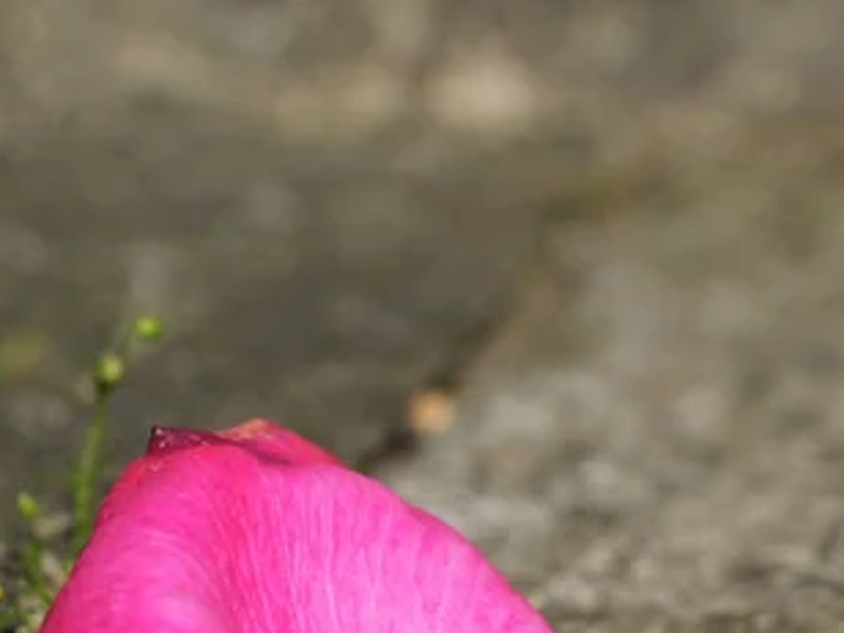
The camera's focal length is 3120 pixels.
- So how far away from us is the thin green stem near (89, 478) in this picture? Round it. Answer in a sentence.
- The distance from the camera to the thin green stem near (89, 478) comes out to 21 cm.
